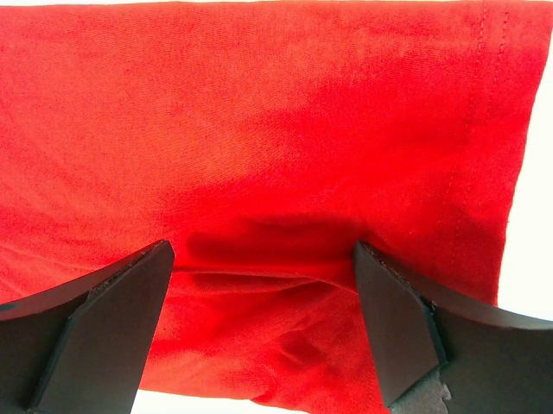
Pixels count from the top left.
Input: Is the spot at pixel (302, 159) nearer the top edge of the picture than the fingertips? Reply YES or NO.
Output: YES
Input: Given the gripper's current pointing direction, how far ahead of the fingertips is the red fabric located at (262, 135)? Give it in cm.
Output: 3.4 cm
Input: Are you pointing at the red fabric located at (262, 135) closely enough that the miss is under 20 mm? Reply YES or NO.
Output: NO
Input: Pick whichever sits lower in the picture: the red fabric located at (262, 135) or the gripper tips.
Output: the gripper tips
